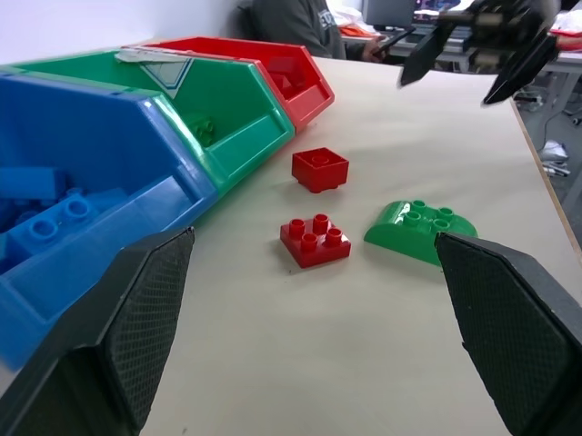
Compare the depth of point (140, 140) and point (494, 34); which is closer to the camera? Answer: Should be point (140, 140).
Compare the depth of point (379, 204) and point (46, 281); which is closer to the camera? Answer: Should be point (46, 281).
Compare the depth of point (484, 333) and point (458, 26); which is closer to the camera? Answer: Should be point (484, 333).
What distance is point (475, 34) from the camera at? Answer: That's 30.9 cm.
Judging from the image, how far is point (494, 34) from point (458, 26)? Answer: Close to 3.1 cm.
